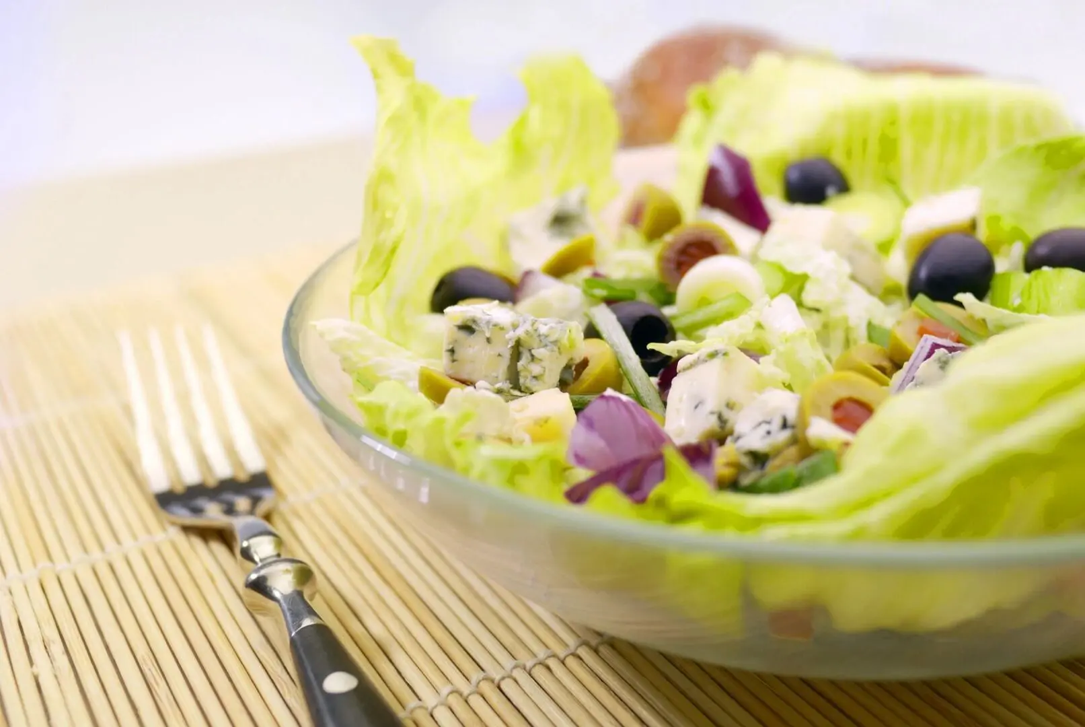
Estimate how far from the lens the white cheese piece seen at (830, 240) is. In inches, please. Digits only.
14.5
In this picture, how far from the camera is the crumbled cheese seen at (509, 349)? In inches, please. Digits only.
12.5
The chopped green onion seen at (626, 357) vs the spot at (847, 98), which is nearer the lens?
chopped green onion seen at (626, 357)
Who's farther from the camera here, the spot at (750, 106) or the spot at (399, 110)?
spot at (750, 106)
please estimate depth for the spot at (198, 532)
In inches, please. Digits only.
13.4
